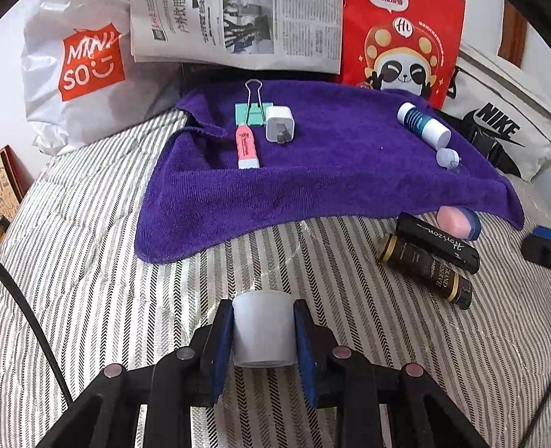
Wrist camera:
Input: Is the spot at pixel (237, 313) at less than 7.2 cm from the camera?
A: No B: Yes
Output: A
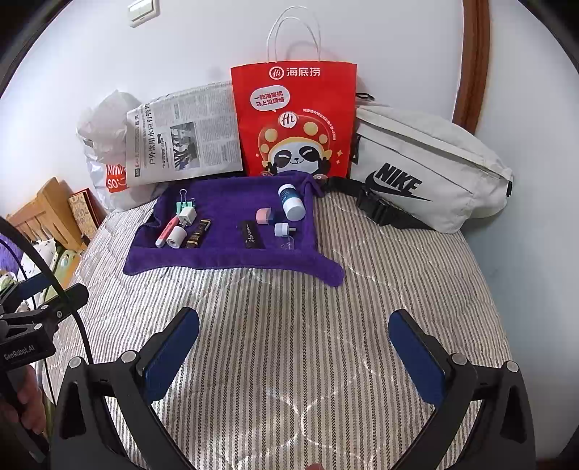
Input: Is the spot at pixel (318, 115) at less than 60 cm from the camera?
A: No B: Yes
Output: B
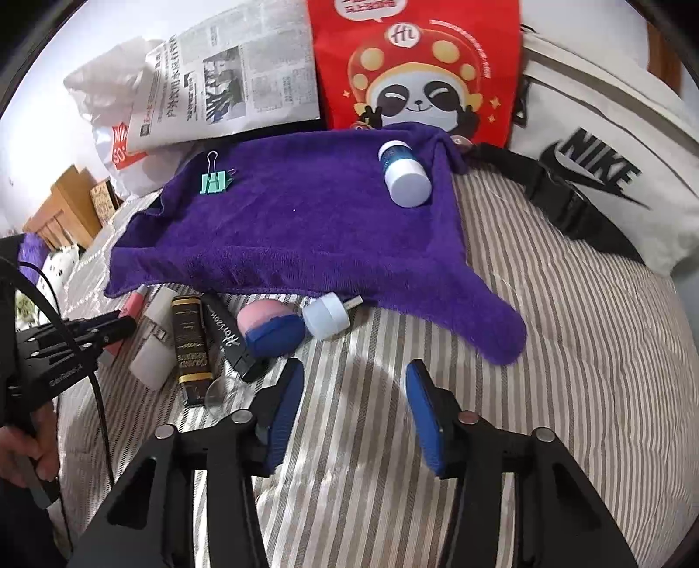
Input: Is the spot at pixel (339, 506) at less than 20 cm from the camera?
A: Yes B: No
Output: A
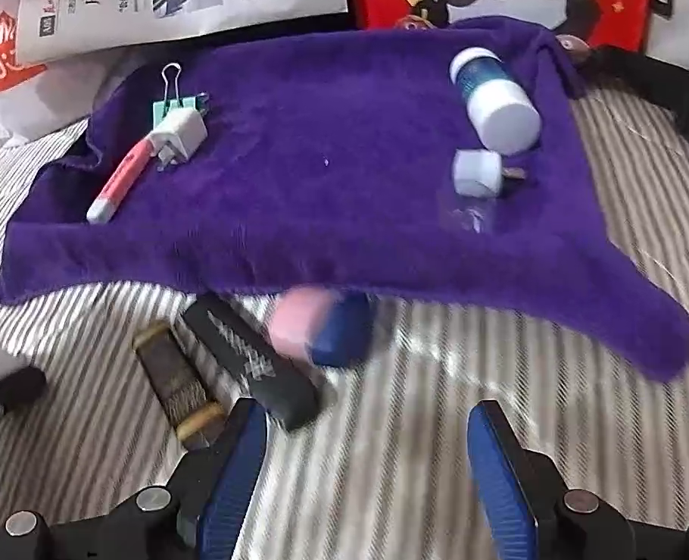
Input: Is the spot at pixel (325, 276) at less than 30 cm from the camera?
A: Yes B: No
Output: A
